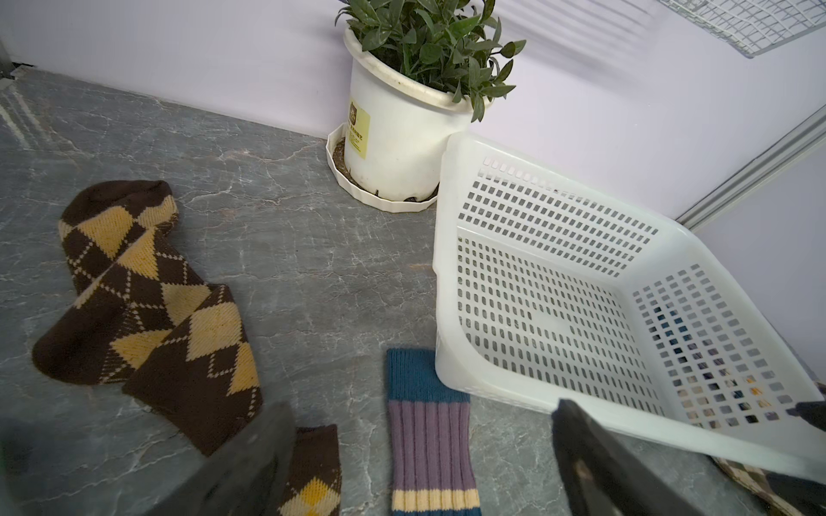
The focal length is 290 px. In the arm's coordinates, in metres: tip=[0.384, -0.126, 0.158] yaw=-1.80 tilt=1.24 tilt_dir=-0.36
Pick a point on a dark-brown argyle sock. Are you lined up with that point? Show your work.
Dark-brown argyle sock: at (150, 328)
Going straight down, the gripper lands at: (345, 481)
Error right in the image: about -0.145 m
Error up in the image: about 0.073 m
Image right, in the arm's axes = (cos(yaw), sin(yaw)) = (cos(-1.80), sin(-1.80)) = (-0.227, -0.974)
Image up, in the arm's axes = (-sin(yaw), cos(yaw)) = (0.974, -0.227)
Move = error right * image right + error up * image up = -0.145 * (-0.227, -0.974) + 0.073 * (0.974, -0.227) = (0.104, 0.125) m
Target = tip + move = (0.384, -0.126) + (0.104, 0.125) = (0.488, -0.001) m
Distance to move = sqrt(0.104^2 + 0.125^2) = 0.163 m
Lined up (within 0.02 m)? 0.163 >= 0.02, so no
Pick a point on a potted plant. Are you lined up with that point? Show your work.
Potted plant: at (428, 74)
Going straight down, the gripper lands at: (345, 481)
Error right in the image: about 0.007 m
Error up in the image: about 0.261 m
Image right, in the arm's axes = (cos(yaw), sin(yaw)) = (cos(-1.80), sin(-1.80)) = (-0.227, -0.974)
Image up, in the arm's axes = (-sin(yaw), cos(yaw)) = (0.974, -0.227)
Move = error right * image right + error up * image up = 0.007 * (-0.227, -0.974) + 0.261 * (0.974, -0.227) = (0.253, -0.066) m
Target = tip + move = (0.384, -0.126) + (0.253, -0.066) = (0.637, -0.192) m
Distance to move = sqrt(0.253^2 + (-0.066)^2) = 0.261 m
Lined up (within 0.02 m)? 0.261 >= 0.02, so no
